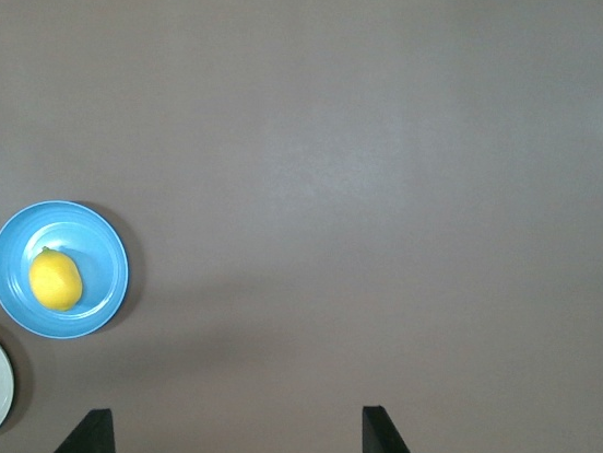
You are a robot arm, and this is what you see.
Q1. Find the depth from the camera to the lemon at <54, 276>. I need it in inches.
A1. 22.1

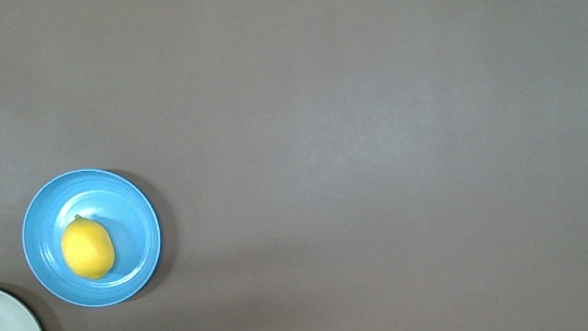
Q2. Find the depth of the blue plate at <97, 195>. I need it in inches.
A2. 23.9

